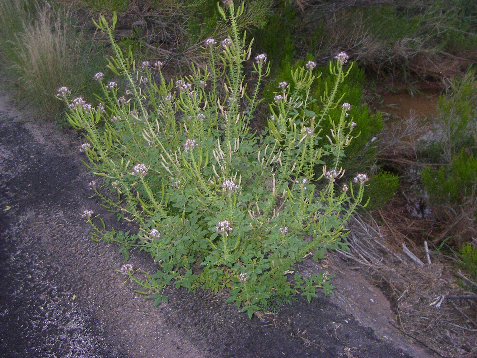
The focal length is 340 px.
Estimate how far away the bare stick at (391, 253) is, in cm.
279.9
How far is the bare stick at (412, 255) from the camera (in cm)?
278.3
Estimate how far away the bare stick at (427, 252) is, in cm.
285.2
